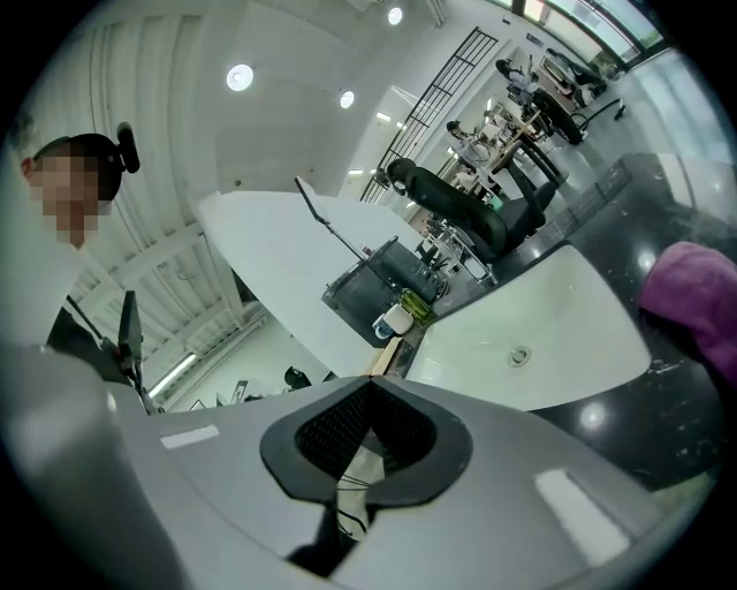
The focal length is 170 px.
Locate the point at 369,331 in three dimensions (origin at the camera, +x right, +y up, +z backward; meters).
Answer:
(0.001, -0.333, -1.396)

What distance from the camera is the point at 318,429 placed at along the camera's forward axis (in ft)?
0.20

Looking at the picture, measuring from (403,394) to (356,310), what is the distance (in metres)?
1.36

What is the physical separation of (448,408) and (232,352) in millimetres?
4337

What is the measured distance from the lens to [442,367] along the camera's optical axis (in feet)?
1.45

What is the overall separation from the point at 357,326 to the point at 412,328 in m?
0.82

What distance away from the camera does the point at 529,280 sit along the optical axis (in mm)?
305

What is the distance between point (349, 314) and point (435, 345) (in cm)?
98.5

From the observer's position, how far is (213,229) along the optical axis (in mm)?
1063

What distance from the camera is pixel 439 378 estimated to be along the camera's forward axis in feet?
1.39

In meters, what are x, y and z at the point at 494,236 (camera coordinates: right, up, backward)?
(0.628, 0.268, -0.744)

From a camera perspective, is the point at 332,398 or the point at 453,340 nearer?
the point at 332,398

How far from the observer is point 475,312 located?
1.389 ft

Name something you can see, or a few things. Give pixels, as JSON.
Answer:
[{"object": "cloth", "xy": [696, 293]}]

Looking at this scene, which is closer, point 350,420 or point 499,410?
point 499,410

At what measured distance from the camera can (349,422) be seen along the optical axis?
7.9 centimetres

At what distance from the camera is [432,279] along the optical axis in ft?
7.20

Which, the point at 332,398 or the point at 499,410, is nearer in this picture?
the point at 499,410
